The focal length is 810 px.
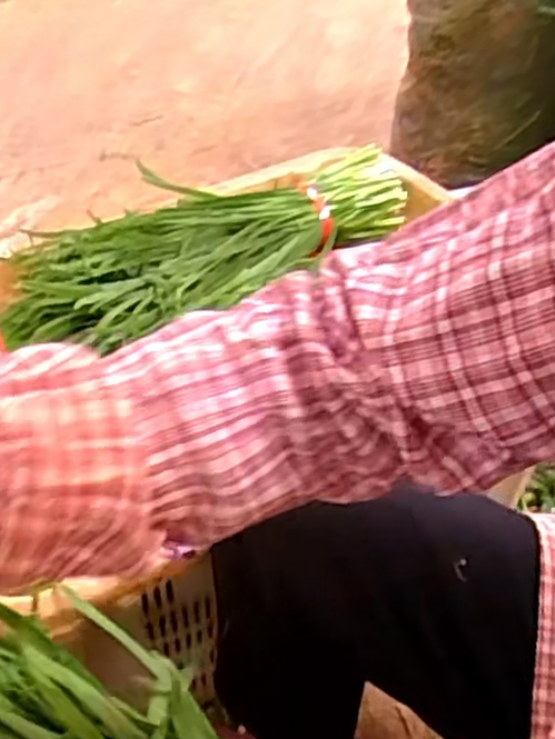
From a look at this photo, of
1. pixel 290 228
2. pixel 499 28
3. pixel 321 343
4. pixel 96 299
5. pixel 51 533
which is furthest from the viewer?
pixel 499 28

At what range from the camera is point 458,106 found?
1385mm

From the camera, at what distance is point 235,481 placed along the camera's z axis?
1.137 ft

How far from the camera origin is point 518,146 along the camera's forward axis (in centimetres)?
141.6

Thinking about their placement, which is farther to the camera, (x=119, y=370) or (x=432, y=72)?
(x=432, y=72)

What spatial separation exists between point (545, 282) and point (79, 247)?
0.66 metres

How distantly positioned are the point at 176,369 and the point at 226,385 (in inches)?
0.88

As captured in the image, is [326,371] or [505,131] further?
[505,131]

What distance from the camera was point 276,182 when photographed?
985 mm

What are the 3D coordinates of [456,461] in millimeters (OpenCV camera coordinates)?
(78, 41, 357)

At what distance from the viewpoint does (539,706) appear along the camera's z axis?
1.560 ft

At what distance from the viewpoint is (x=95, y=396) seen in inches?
12.91

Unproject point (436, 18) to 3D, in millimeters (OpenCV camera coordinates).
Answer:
(246, -546, 1339)

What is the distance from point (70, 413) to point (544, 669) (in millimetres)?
333

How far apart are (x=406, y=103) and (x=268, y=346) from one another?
3.981 feet

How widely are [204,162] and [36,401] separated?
4.793ft

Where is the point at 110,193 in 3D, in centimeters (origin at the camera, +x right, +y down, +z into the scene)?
(-31.6, -32.8, 153.7)

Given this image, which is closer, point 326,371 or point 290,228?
point 326,371

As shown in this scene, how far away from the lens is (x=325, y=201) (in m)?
0.96

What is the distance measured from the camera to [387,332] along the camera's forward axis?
1.063 feet

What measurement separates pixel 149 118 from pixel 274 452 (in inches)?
64.67

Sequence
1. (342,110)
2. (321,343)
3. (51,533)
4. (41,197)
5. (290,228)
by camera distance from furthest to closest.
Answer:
1. (342,110)
2. (41,197)
3. (290,228)
4. (321,343)
5. (51,533)

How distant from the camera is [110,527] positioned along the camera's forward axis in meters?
0.33
